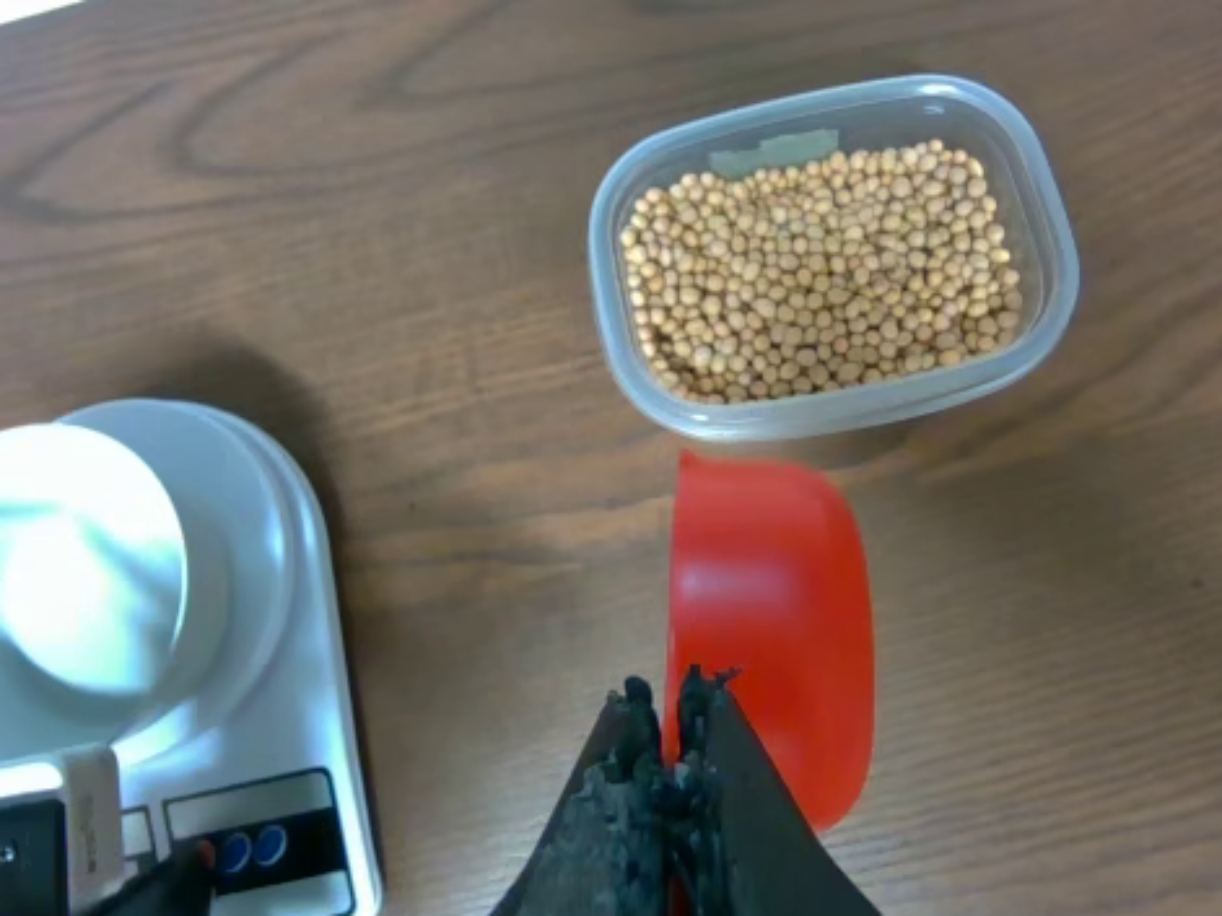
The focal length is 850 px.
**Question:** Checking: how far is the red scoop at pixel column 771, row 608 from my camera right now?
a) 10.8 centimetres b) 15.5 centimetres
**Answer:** a

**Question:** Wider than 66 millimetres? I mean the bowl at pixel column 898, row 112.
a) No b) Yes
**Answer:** b

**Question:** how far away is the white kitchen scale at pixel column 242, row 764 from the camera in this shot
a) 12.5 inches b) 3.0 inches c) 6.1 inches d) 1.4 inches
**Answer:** a

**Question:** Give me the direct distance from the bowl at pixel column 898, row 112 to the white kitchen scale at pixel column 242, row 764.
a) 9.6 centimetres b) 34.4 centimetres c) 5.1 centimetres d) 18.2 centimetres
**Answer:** b

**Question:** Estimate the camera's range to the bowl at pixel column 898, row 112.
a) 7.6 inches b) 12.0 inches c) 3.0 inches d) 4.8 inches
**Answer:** b

